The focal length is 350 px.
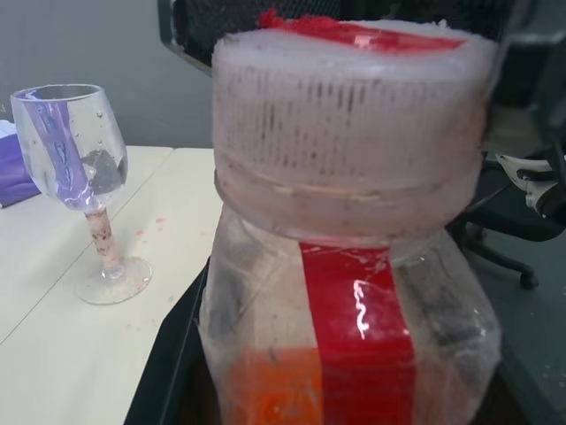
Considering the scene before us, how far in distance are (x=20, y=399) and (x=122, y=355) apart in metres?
0.067

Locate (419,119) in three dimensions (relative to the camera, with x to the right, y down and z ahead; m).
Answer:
(0.024, -0.017, 0.062)

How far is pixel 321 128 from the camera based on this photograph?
0.209 feet

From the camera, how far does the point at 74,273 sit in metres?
0.351

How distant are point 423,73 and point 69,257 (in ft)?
1.342

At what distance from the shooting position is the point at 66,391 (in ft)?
0.809

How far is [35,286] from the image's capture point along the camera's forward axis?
0.335 metres

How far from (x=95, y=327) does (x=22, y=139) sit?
16.0 cm

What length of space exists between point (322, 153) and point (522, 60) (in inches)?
1.38

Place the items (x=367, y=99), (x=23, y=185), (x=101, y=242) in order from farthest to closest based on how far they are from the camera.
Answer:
(x=23, y=185) > (x=101, y=242) > (x=367, y=99)

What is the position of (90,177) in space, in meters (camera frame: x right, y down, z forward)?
(-0.147, -0.029, 0.265)

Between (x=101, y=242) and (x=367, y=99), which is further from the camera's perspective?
(x=101, y=242)

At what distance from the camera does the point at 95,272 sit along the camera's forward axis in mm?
352

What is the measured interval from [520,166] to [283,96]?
29.2 cm

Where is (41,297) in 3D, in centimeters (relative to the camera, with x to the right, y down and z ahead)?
(-22.6, 7.7, 32.3)

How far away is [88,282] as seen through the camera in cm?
33.9

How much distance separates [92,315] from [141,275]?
5.8 centimetres

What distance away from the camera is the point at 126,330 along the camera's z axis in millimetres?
293

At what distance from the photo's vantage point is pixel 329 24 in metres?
0.067

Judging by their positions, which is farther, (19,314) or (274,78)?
(19,314)

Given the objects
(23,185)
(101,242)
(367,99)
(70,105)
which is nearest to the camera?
(367,99)

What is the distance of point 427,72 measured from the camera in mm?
60

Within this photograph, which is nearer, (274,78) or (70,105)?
(274,78)
